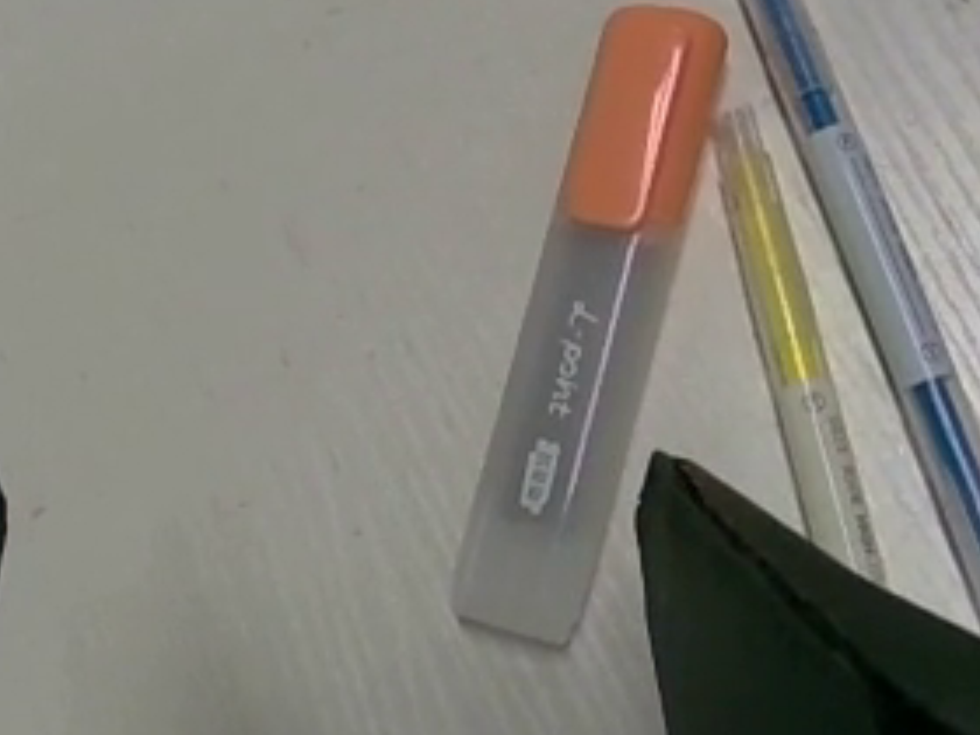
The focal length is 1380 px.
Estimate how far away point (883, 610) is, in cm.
9.9
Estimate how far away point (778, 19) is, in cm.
25.3
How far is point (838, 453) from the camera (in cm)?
23.0
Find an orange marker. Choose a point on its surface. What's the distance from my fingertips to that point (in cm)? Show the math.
Where the fingertips would meet: at (317, 488), depth ≈ 14.9 cm
Orange marker: at (558, 456), depth ≈ 24.1 cm
Forward = object depth − fingertip depth = 24.1 − 14.9 = 9.2 cm
Right of the fingertips ≈ 3.8 cm
Down from the fingertips ≈ 0.5 cm
Total distance = √(forward² + right² + down²) = √(9.2² + 3.8² + 0.5²) = 10.0 cm
